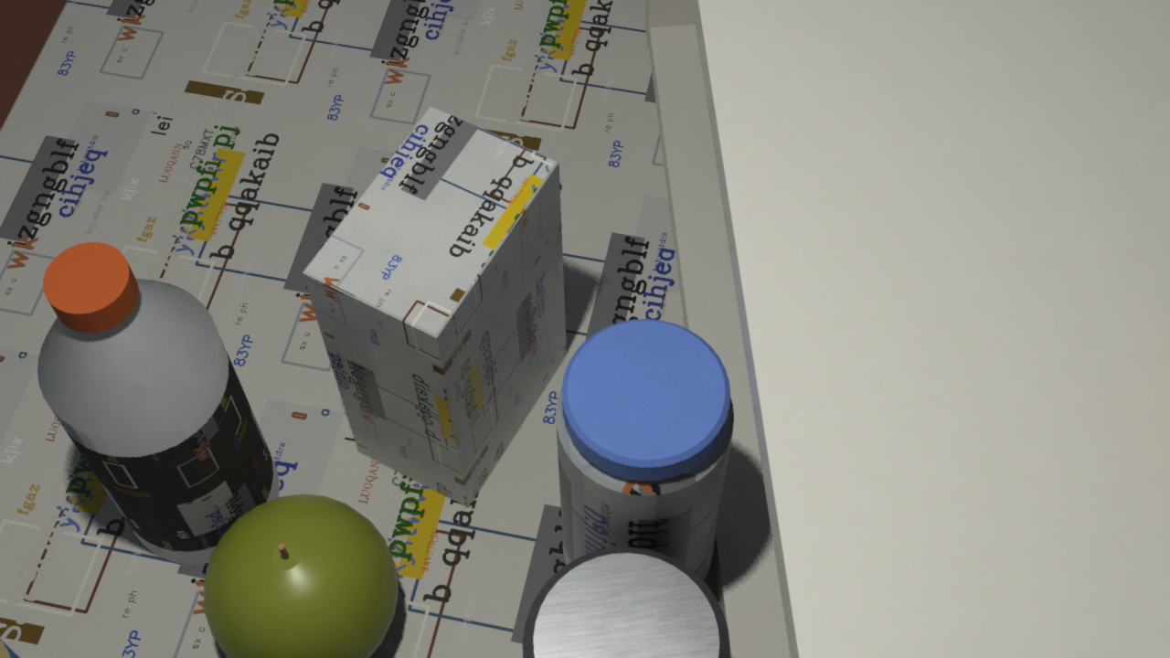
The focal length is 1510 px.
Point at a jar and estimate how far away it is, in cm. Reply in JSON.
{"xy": [643, 442], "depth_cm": 52.9}
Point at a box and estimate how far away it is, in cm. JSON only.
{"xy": [445, 302], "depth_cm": 55.7}
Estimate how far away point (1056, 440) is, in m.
0.485
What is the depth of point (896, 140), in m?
0.547
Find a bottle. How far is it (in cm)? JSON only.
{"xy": [152, 403], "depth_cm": 55.7}
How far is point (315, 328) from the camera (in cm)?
73.0
